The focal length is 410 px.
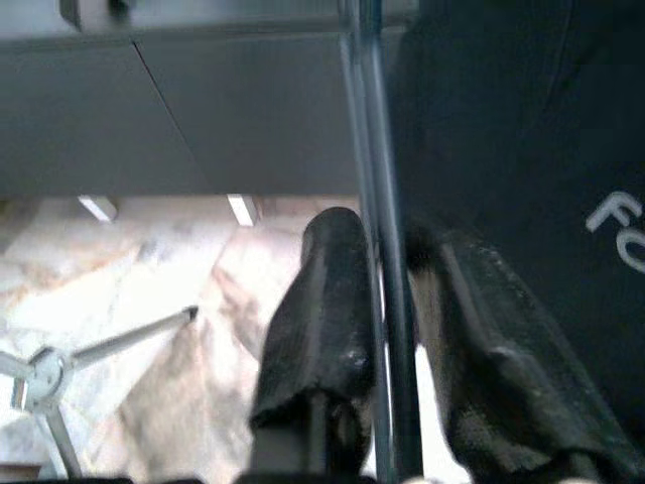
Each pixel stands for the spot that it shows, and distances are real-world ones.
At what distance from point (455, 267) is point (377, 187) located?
0.026 m

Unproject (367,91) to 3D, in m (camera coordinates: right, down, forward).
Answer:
(0.011, -0.035, 0.095)

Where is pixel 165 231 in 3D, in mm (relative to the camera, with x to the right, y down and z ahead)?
(-400, -20, 1024)

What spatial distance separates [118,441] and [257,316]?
349 mm

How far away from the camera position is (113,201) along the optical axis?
3.470 feet

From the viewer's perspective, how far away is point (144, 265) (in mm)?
974

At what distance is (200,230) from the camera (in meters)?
1.015

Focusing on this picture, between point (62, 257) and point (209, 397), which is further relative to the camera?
point (62, 257)

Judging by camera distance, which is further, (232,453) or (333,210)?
(232,453)

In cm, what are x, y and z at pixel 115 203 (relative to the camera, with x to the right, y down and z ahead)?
(-55.2, -9.6, 106.8)

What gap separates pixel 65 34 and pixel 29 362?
41.7 cm

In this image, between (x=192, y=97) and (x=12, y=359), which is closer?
(x=12, y=359)

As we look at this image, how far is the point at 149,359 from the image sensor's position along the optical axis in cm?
84.9

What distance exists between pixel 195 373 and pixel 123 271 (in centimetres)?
33.2

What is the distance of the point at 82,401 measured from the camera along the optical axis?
0.815 meters

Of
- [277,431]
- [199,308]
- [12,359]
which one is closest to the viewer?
[277,431]

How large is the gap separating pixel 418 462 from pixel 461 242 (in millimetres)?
41

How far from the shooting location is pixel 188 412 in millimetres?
782

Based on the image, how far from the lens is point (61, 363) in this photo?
53.5 cm

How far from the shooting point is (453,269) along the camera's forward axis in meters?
0.071

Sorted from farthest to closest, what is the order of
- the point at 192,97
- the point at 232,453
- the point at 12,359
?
the point at 232,453
the point at 192,97
the point at 12,359

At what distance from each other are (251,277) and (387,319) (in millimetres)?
871

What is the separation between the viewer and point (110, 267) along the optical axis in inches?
38.64
